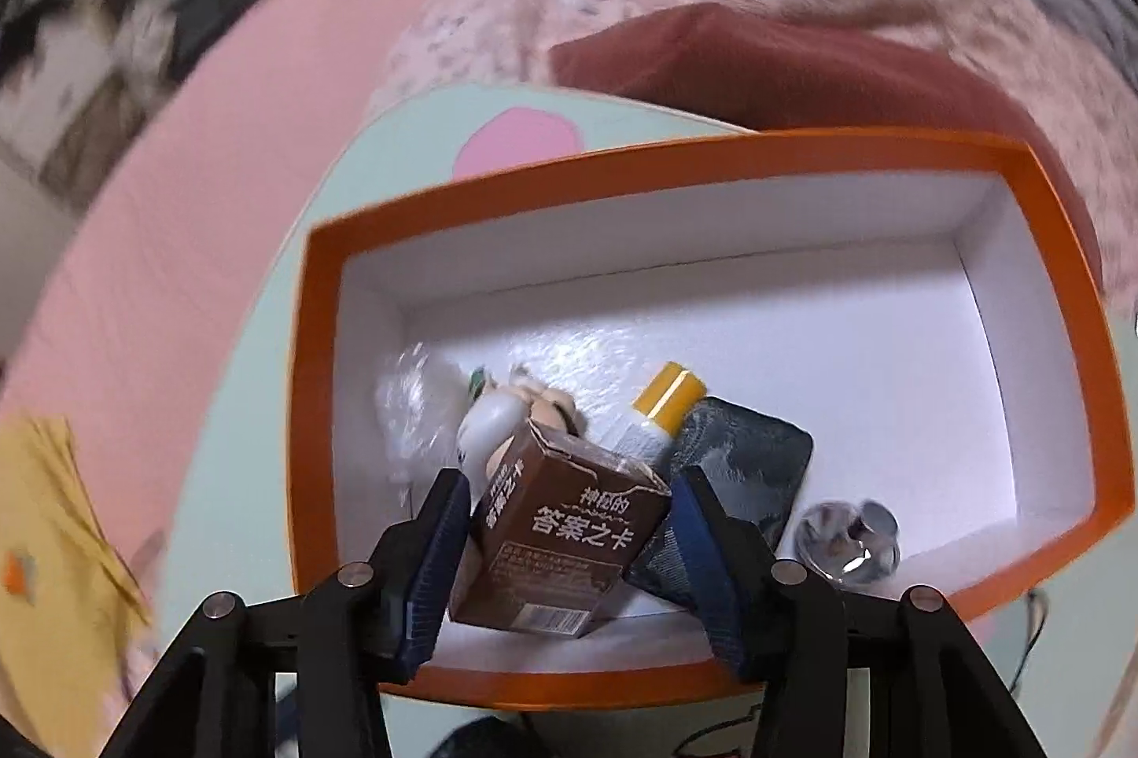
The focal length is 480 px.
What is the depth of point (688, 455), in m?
0.137
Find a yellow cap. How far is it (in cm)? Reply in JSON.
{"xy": [671, 394], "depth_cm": 14.4}
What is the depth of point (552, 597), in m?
0.116
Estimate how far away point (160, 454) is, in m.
0.360
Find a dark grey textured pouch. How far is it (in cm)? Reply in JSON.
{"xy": [754, 458], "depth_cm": 13.2}
